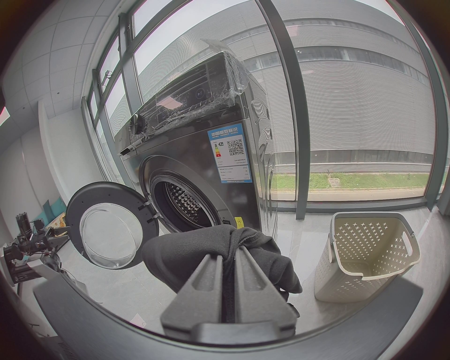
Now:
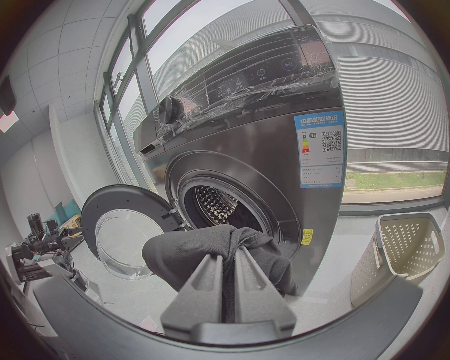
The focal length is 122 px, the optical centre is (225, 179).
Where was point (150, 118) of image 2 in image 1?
[127, 126]
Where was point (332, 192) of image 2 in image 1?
[246, 186]
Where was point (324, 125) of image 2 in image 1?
[228, 136]
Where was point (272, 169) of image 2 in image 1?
[201, 168]
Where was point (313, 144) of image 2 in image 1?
[222, 150]
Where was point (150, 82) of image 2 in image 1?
[136, 82]
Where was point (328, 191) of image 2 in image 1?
[242, 185]
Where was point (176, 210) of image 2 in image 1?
[150, 203]
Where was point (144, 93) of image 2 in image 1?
[129, 93]
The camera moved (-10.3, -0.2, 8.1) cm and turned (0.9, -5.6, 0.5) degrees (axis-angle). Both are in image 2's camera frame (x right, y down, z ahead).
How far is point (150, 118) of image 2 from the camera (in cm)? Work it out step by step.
In image 1: (127, 126)
Lens distortion: too large to triangulate
Depth by eye ~ 28.7 cm
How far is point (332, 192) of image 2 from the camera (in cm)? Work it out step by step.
In image 1: (246, 186)
Lens distortion: too large to triangulate
Depth by eye ~ 15.1 cm
